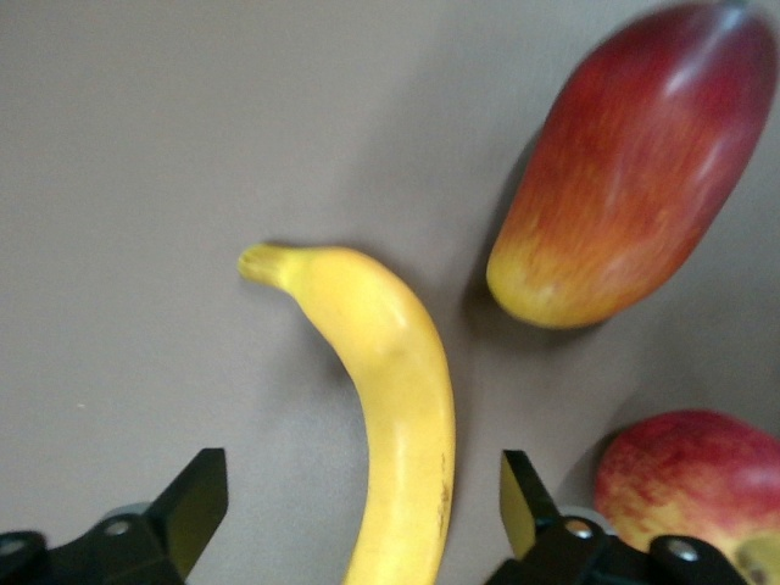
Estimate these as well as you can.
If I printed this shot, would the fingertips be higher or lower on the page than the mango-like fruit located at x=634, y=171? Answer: lower
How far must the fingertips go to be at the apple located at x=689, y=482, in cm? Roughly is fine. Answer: 10
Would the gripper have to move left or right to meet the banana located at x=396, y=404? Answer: right
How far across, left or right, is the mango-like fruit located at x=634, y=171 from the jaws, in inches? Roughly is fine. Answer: right by 3
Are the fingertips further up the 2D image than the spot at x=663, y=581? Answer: yes
